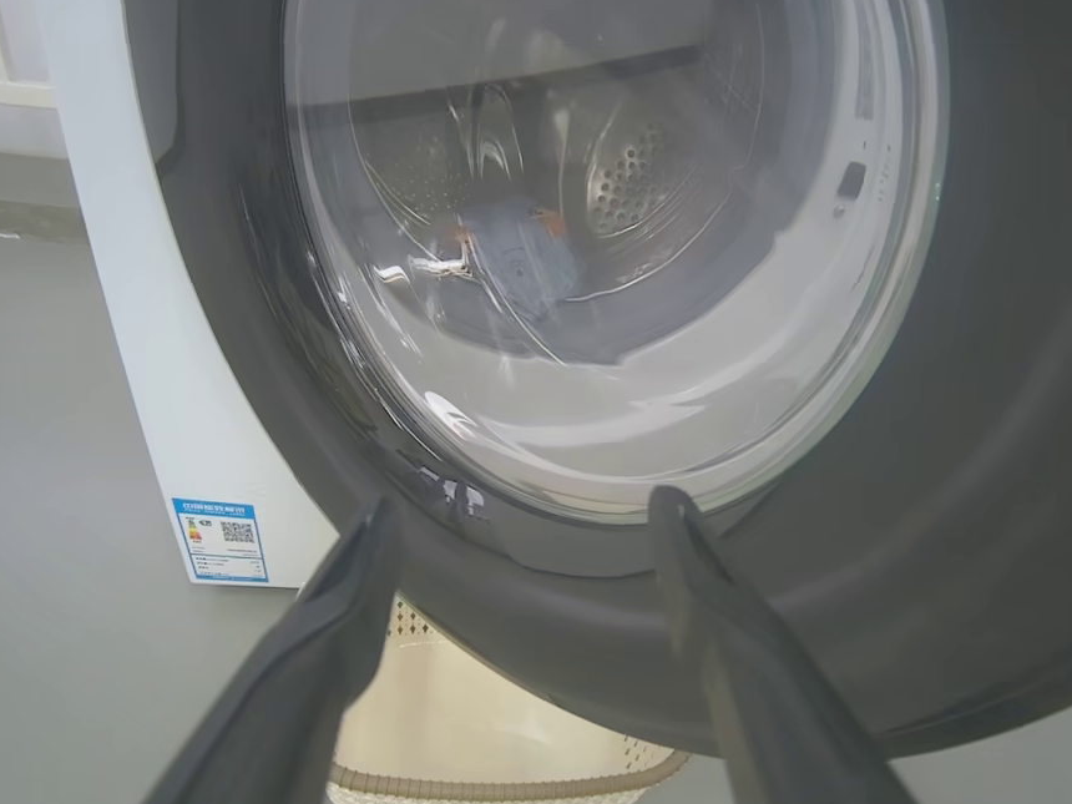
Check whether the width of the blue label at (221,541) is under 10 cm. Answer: Yes
